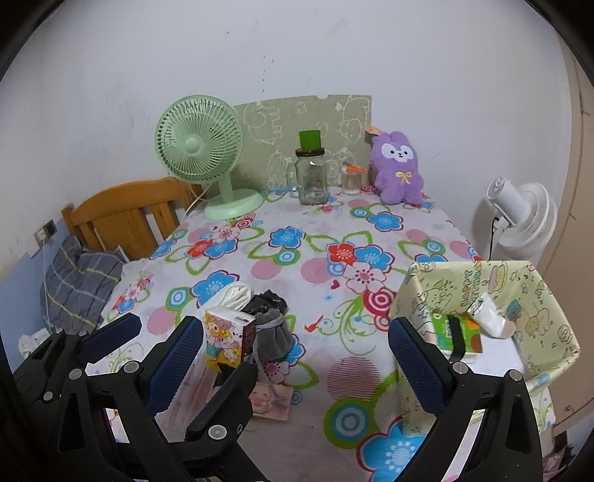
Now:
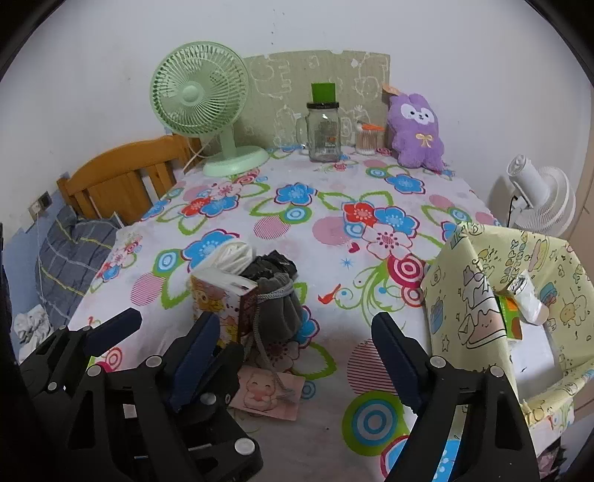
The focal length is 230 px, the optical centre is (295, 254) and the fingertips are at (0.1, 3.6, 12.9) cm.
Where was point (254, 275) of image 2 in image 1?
[252, 310]
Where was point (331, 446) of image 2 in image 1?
[315, 441]
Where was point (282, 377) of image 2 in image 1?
[276, 388]
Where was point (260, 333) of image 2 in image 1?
[258, 354]
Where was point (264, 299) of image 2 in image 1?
[261, 328]
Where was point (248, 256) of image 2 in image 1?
[248, 295]
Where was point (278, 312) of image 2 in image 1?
[272, 338]
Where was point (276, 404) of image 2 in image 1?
[271, 408]
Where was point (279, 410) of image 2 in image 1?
[273, 413]
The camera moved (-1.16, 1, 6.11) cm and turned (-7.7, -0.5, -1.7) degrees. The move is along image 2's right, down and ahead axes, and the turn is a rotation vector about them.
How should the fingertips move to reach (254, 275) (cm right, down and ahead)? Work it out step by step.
In image 1: (252, 310)
Lens distortion: small
With the camera's turn undone = (252, 310) rotated by (7.7, 0.5, 1.7) degrees = (254, 277)
Shift in y = 277 - 275 = 2 px, too small to triangulate
Depth by eye ~ 20.6 cm
Right of the camera = (x - centre x) * depth / focal length = (254 - 295) * 20.6 / 230 = -3.7 cm
Down from the camera = (y - centre y) * depth / focal length = (275 - 254) * 20.6 / 230 = 1.9 cm
Offset = (right, down, depth) - fingertips = (-3.7, 1.9, 20.6) - (0.1, 3.6, 12.9) = (-3.8, -1.7, 7.7) cm
Between the fingers? no
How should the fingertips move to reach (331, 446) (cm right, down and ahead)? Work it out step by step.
In image 1: (315, 441)
Lens distortion: large, but it mostly cancels out here
With the camera's turn undone = (315, 441) rotated by (7.7, 0.5, 1.7) degrees = (310, 395)
Shift in y = 395 - 446 = -51 px
Pixels from centre = 395 - 254 = 141 px
Depth = (focal length * move down - pixels from centre * move ahead) / shift = (230 * 1 - 141 * 6.11) / (-51) = (230 - 861.51) / (-51) = -631.51 / (-51) = 12.4 cm
Right of the camera ~ 2.7 cm
Down from the camera ~ 14.4 cm
Offset = (right, down, depth) - fingertips = (2.7, 14.4, 12.4) - (0.1, 3.6, 12.9) = (2.6, 10.8, -0.5) cm
Between the fingers? no
